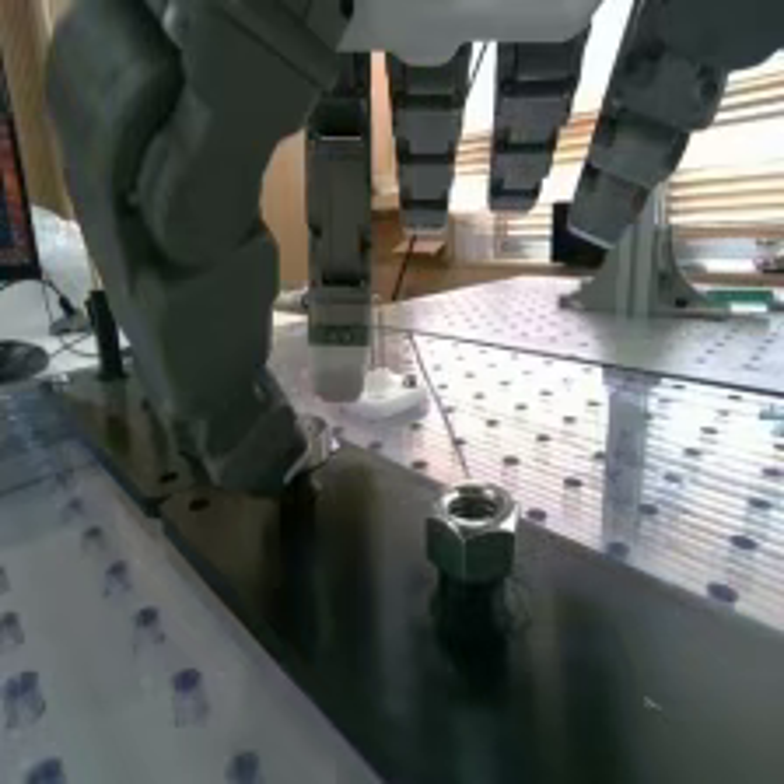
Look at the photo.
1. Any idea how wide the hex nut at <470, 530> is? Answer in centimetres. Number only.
1.7
